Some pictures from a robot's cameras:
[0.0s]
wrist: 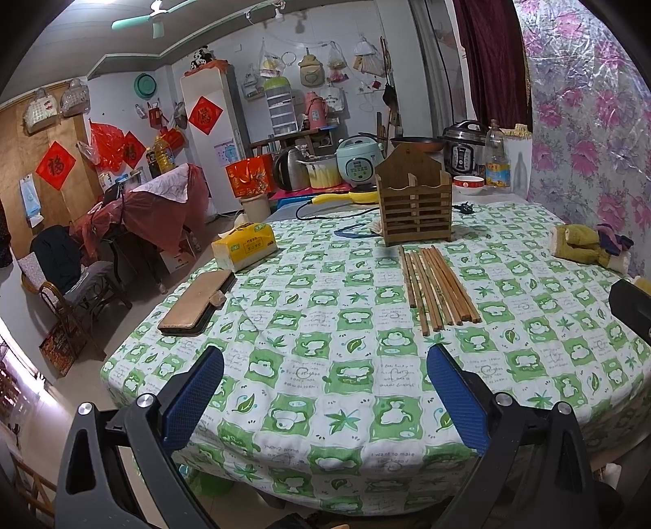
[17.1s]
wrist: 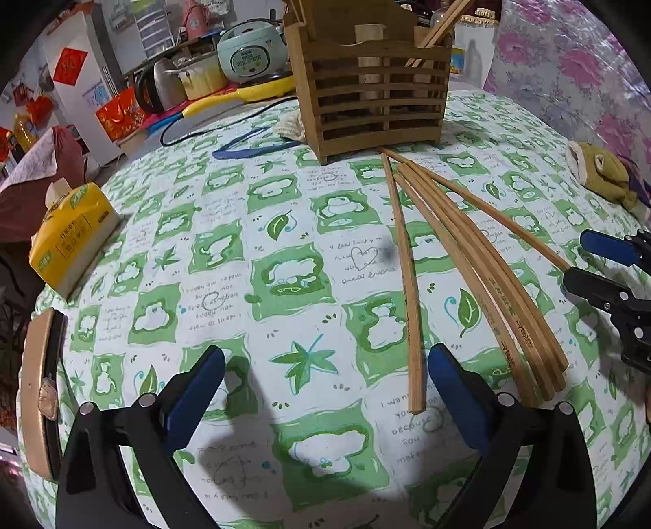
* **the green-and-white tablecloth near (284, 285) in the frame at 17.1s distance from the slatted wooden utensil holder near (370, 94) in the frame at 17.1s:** 0.181 m
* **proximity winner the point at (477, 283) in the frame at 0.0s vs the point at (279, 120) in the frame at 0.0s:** the point at (477, 283) in the frame at 0.0s
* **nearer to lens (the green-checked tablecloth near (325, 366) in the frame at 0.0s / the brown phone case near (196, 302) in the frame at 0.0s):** the green-checked tablecloth
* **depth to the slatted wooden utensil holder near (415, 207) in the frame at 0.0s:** 0.445 m
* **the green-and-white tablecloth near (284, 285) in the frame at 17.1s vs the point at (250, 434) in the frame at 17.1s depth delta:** 0.047 m
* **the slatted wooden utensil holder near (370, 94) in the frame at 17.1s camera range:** 0.175 m
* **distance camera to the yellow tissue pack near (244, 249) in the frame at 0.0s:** 0.486 m
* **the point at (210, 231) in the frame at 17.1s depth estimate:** 0.176 m
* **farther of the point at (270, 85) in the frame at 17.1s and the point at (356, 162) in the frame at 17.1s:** the point at (270, 85) in the frame at 17.1s
